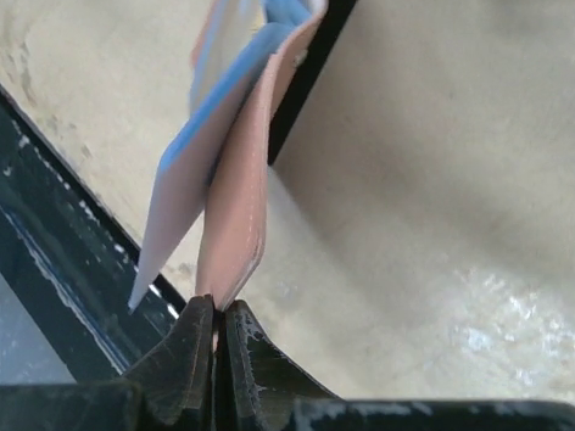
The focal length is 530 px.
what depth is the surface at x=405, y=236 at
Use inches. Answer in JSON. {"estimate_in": 8.8}
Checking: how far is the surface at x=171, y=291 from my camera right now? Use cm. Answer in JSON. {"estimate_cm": 29.9}
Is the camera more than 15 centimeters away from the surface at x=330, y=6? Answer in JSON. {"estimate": true}
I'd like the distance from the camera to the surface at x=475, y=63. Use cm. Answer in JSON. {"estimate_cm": 19.9}
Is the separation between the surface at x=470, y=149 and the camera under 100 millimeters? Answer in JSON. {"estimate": false}
